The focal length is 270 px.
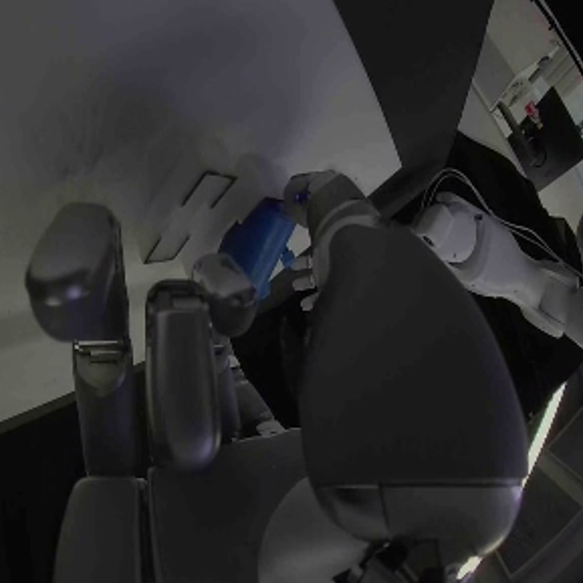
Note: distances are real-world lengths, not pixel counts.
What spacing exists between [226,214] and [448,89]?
209 mm

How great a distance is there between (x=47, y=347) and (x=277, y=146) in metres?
0.163

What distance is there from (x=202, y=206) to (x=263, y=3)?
71mm

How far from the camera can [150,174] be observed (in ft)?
0.299

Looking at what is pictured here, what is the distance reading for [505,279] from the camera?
393 millimetres

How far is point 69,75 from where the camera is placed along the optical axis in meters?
0.044

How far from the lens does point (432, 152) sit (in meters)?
0.341

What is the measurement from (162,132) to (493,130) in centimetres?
162.1

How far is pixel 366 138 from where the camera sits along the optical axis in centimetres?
17.9

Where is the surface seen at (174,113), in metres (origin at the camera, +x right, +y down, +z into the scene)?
(-0.038, -0.046, 0.077)

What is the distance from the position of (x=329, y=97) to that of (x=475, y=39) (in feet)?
0.451

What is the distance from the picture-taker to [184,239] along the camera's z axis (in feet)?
0.413

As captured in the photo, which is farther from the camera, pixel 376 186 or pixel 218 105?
pixel 376 186

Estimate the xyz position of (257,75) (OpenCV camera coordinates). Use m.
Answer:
(-0.012, -0.061, 0.084)

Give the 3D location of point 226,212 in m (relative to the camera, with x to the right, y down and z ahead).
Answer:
(-0.032, -0.031, 0.130)

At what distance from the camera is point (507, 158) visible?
104.3 centimetres

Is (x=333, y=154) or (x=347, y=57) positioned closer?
(x=347, y=57)

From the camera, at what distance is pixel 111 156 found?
2.88 inches

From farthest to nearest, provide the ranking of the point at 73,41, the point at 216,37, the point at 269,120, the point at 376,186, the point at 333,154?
the point at 376,186 → the point at 333,154 → the point at 269,120 → the point at 216,37 → the point at 73,41

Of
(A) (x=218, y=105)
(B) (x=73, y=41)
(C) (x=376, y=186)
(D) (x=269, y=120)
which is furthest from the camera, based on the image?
(C) (x=376, y=186)

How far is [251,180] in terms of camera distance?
134 mm

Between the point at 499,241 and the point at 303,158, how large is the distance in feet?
1.357

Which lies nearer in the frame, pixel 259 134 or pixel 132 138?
pixel 132 138
